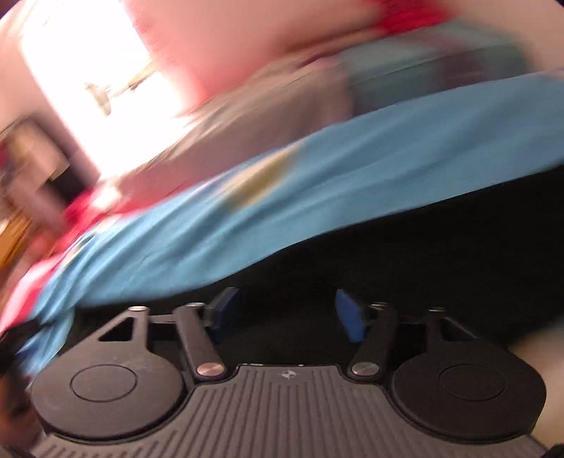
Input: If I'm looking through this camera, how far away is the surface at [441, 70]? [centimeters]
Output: 55.2
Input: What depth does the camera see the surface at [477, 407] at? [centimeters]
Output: 3.5
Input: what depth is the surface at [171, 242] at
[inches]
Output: 12.8
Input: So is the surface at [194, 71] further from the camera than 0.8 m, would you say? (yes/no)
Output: yes
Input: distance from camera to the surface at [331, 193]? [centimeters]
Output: 24.0
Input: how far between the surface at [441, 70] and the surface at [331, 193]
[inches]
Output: 25.6
